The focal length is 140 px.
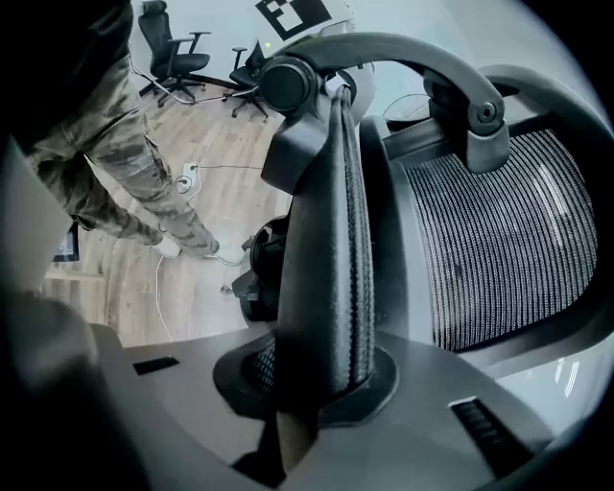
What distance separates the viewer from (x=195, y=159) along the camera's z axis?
2.975 feet

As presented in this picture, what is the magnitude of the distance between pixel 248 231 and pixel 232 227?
12.2 centimetres

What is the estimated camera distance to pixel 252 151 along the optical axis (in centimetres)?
121.3

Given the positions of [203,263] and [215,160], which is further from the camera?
[215,160]

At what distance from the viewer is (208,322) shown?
0.735 meters

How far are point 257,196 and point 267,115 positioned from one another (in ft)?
3.701

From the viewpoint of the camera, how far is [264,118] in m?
1.402

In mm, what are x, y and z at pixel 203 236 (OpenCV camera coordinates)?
(-543, -41, 656)

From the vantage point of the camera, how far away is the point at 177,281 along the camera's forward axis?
2.288ft

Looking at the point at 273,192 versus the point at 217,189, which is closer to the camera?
the point at 217,189

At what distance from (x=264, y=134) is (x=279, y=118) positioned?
0.503m

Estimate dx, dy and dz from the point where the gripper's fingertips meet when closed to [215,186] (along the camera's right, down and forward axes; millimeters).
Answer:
(-712, -499, 856)

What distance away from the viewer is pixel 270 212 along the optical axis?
1160mm

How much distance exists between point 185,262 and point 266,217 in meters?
0.666

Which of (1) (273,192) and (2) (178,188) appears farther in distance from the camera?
(1) (273,192)

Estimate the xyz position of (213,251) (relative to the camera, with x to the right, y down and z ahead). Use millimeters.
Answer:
(-589, 46, 803)

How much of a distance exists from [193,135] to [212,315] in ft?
4.979

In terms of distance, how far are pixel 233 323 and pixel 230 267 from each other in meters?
0.375

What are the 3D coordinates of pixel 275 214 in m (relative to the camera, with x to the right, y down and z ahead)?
(-0.275, -0.251, 1.183)

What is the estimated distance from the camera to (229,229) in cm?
95.7

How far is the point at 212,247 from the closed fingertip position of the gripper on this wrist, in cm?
88.4

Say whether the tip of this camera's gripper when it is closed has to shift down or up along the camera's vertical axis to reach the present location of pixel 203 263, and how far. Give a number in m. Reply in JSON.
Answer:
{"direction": "down", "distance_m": 0.070}

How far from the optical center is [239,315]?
849 millimetres

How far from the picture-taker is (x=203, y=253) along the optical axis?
2.498 ft
